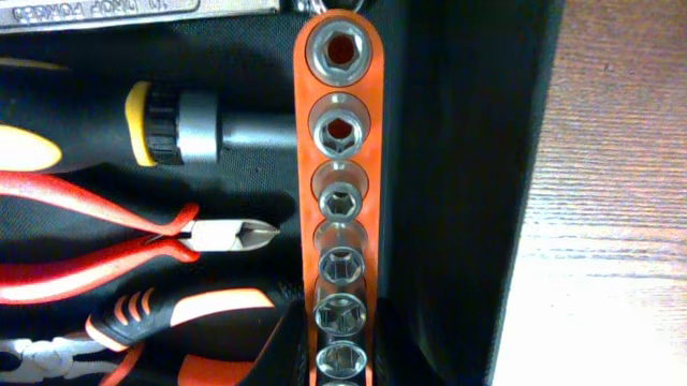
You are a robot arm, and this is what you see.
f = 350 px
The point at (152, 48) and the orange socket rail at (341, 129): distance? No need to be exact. 8 cm.
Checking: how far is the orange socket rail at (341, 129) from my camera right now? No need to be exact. 7 cm.
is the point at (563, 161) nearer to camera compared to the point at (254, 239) No.
